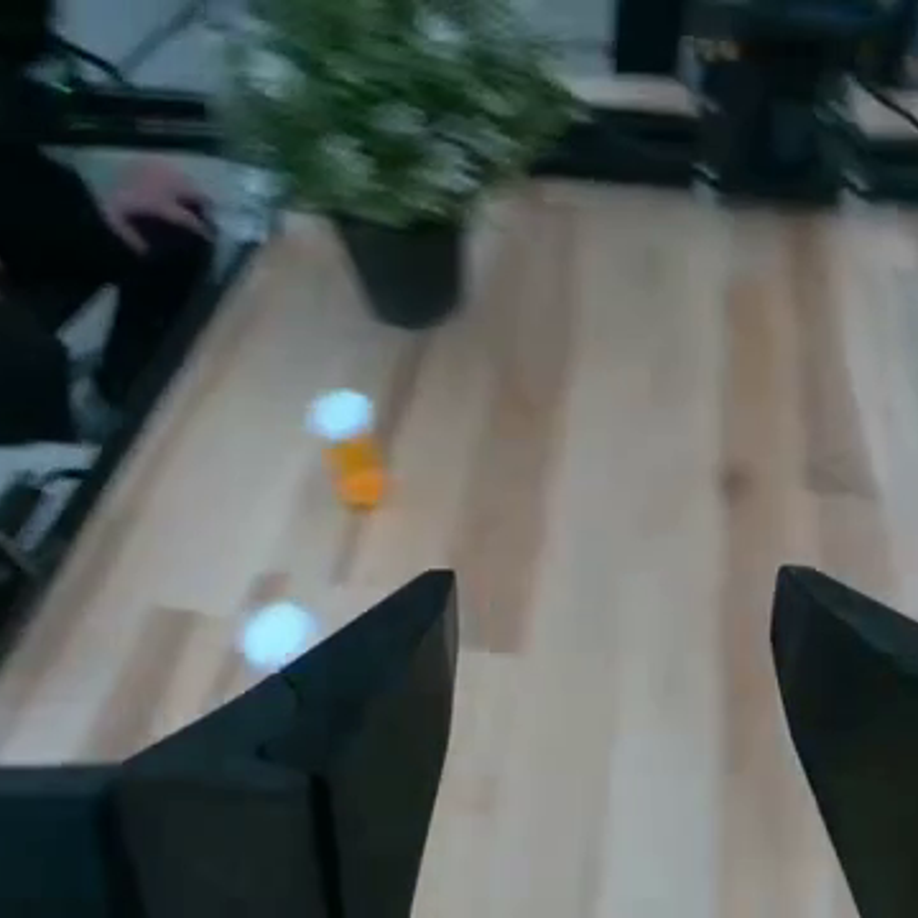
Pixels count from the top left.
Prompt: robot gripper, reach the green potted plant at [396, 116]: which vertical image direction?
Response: up

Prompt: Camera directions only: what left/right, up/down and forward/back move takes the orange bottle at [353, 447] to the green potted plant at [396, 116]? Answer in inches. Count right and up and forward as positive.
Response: 0.9, 6.1, -0.4

